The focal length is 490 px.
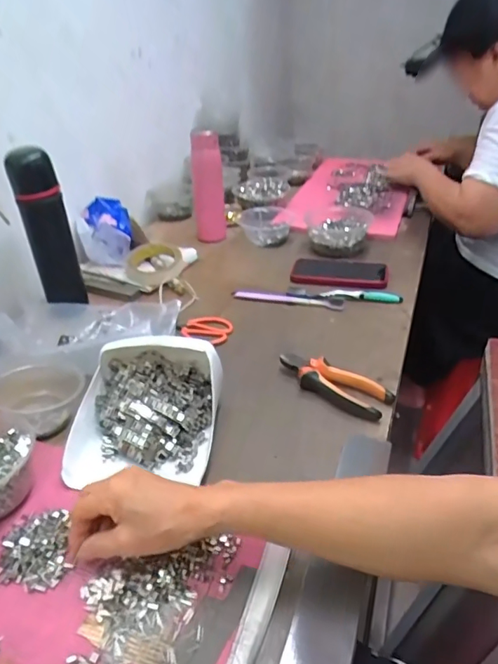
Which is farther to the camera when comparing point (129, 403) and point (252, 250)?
point (252, 250)

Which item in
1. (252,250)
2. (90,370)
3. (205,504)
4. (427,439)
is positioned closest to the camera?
(205,504)

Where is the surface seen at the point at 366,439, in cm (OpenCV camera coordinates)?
(12.6, 11.6, 52.8)

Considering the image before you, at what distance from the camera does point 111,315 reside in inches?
29.85

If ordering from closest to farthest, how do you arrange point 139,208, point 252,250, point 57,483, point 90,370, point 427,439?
point 57,483 < point 90,370 < point 252,250 < point 139,208 < point 427,439

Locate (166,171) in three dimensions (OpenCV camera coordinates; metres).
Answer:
(-0.200, -0.389, 1.190)

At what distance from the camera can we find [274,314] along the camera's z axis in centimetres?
79.5

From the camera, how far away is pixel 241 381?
2.153 feet

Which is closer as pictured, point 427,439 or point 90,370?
point 90,370

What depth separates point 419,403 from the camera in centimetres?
139.9

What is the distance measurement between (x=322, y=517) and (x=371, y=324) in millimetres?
419

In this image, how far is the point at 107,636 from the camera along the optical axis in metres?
0.376

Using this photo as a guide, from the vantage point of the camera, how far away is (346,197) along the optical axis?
1.174 metres

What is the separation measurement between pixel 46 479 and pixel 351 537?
0.315m

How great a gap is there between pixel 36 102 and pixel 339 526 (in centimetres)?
84.5

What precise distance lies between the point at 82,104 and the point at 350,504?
954mm

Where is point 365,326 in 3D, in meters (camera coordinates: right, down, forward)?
(0.174, -0.008, 0.736)

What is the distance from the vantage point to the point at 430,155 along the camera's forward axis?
4.121ft

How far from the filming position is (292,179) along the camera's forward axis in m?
1.436

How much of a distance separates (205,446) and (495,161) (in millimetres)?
829

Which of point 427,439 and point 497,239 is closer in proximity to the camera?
point 497,239

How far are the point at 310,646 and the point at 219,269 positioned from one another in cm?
66.3

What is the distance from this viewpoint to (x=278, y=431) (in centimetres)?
56.5
